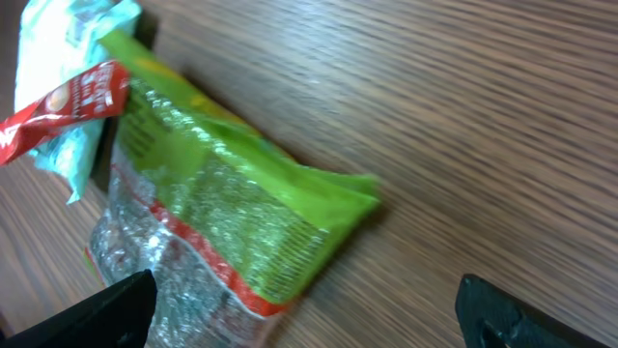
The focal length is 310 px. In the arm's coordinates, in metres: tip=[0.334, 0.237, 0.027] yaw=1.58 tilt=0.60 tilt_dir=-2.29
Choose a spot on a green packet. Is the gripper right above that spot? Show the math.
Green packet: pixel (273, 209)
Spot straight below the gripper: (347, 255)
Gap right in the image ≈ -0.021 m
Gap up in the image ≈ 0.020 m
Image right, in the arm's axes = (cos(yaw), sin(yaw)) = (cos(1.58), sin(1.58)) = (-0.009, 1.000)
Image up, in the arm's axes = (-sin(yaw), cos(yaw)) = (-1.000, -0.009)
Move = gap right × image right + gap up × image up = -0.021 × (-0.009, 1.000) + 0.020 × (-1.000, -0.009) = (-0.020, -0.021) m
Goal = tip + move = (0.334, 0.237) + (-0.020, -0.021) = (0.314, 0.216) m
Distance to move = √((-0.020)² + (-0.021)²) = 0.029 m
Lined up (within 0.02 m)? 0.029 ≥ 0.02, so no
